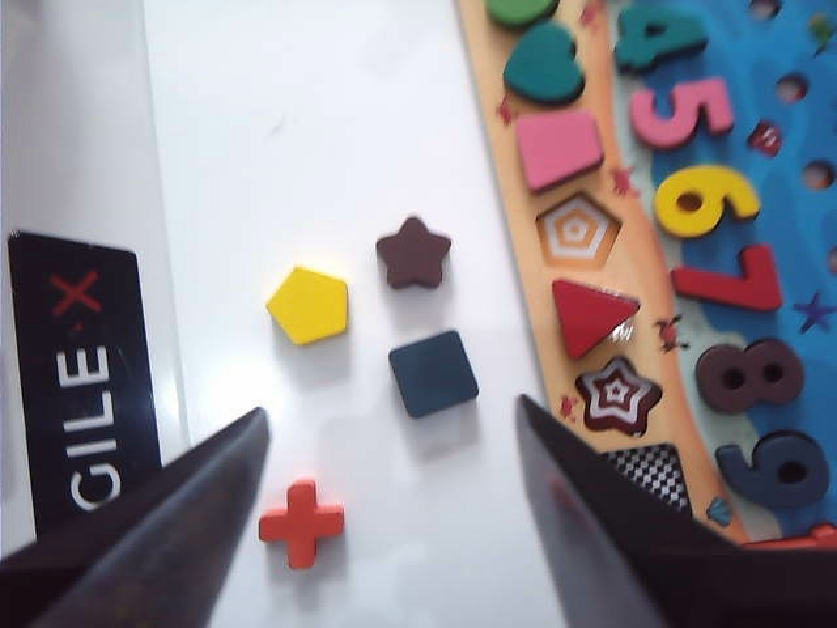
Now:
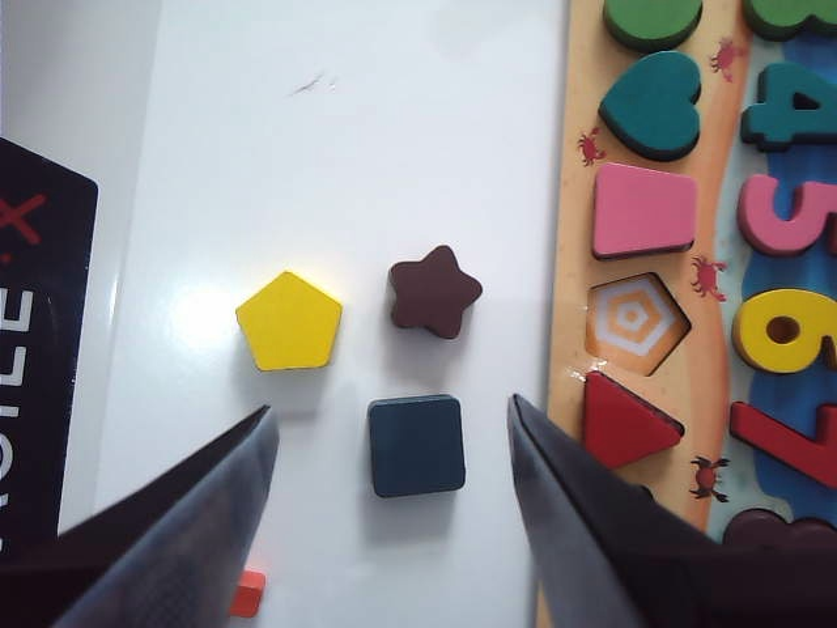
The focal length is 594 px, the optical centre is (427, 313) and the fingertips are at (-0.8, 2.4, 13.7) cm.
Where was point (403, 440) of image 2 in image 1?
[421, 372]
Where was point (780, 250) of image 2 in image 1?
[671, 143]
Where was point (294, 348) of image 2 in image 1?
[318, 322]
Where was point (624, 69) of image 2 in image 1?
[514, 46]
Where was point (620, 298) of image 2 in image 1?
[562, 218]
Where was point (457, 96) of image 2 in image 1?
[392, 103]
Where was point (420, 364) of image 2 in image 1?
[420, 311]
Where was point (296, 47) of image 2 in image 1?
[260, 102]
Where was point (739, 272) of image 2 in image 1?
[646, 170]
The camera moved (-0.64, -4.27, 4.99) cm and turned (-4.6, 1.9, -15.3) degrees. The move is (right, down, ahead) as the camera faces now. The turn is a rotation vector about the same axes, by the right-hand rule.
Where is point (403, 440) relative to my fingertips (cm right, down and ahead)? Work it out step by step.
Same point in image 1: (421, 372)
Lens distortion: small
With the camera's turn undone = (421, 372) rotated by (4.6, -1.9, 15.3) degrees = (393, 318)
Disparity in y = 318 - 440 = -122 px
Pixels from centre = 318 - 313 = 5 px
Depth = (focal length * move down - pixels from centre * move ahead) / disparity = (594 * (-4.27) - 5 * 4.99) / (-122) = (-2536.38 - 24.95) / (-122) = -2561.33 / (-122) = 21.0 cm
Right of the camera = (x - centre x) * depth / focal length = (403 - 427) * 21.0 / 594 = -0.8 cm
Down from the camera = (y - centre y) * depth / focal length = (440 - 313) * 21.0 / 594 = 4.5 cm
Offset = (right, down, depth) - fingertips = (-0.8, 4.5, 21.0) - (-0.8, 2.4, 13.7) = (0.0, 2.1, 7.3) cm
Would closing now pinch that exact spot? no
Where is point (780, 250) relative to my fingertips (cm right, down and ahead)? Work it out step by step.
Same point in image 1: (671, 143)
Lens distortion: small
With the camera's turn undone = (671, 143) rotated by (4.6, -1.9, 15.3) degrees = (696, 163)
Disparity in y = 163 - 250 = -87 px
Pixels from centre = 163 - 313 = -150 px
Depth = (focal length * move down - pixels from centre * move ahead) / disparity = (594 * (-4.27) - (-150) * 4.99) / (-87) = (-2536.38 - (-748.5)) / (-87) = -1787.88 / (-87) = 20.6 cm
Right of the camera = (x - centre x) * depth / focal length = (780 - 427) * 20.6 / 594 = 12.2 cm
Down from the camera = (y - centre y) * depth / focal length = (250 - 313) * 20.6 / 594 = -2.2 cm
Offset = (right, down, depth) - fingertips = (12.2, -2.2, 20.6) - (-0.8, 2.4, 13.7) = (13.0, -4.6, 6.9) cm
Would closing now pinch that exact spot? no
